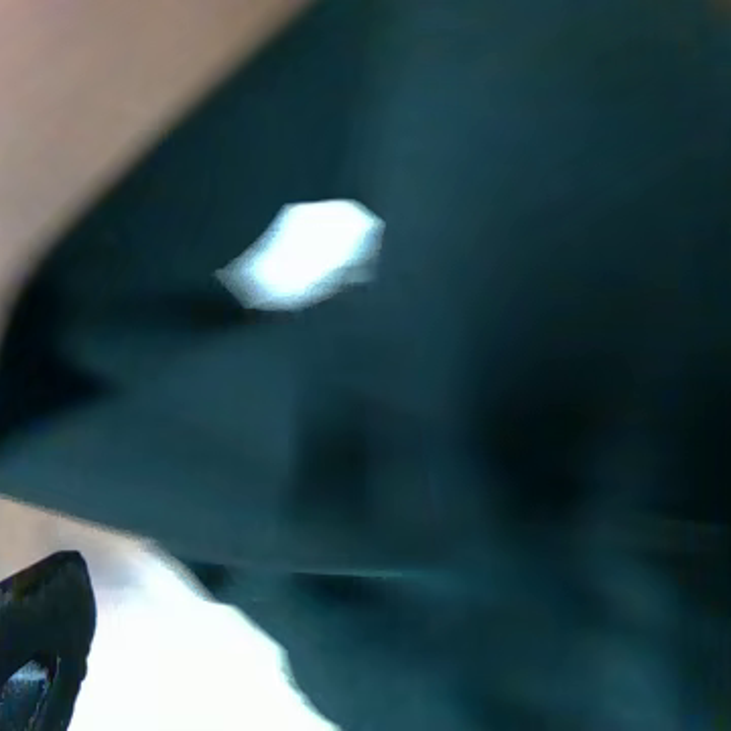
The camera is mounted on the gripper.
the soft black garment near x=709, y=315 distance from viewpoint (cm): 17.4
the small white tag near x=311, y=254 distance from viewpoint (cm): 21.3
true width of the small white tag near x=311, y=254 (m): 0.033
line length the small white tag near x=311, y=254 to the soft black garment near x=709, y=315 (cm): 12.0
